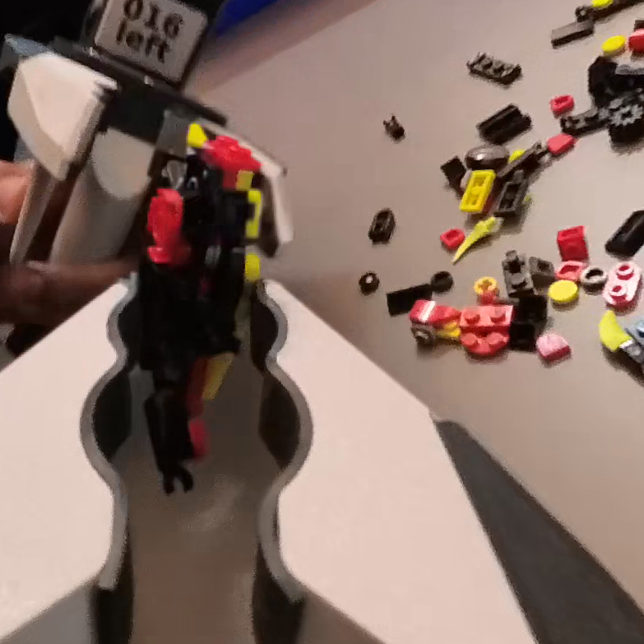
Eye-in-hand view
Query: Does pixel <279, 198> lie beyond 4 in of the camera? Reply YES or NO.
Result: YES
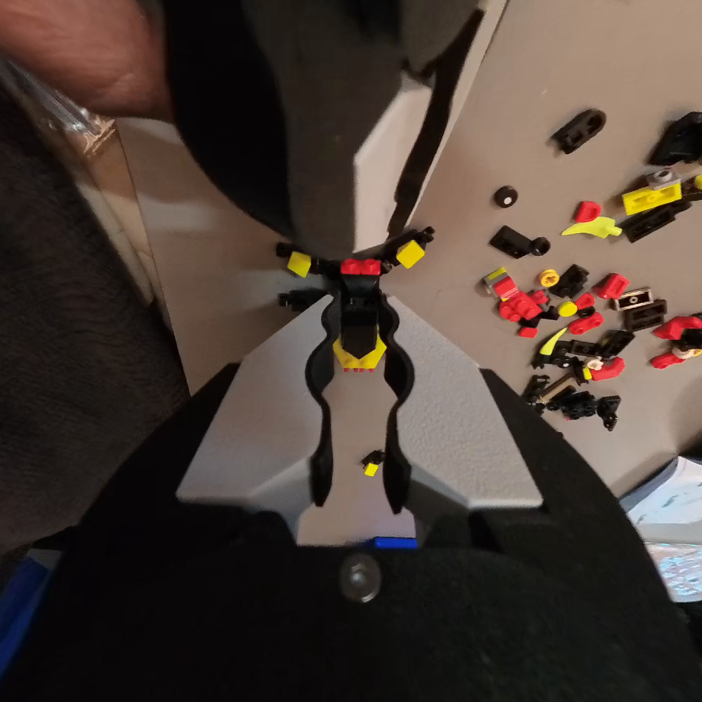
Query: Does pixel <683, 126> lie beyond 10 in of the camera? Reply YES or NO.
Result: NO
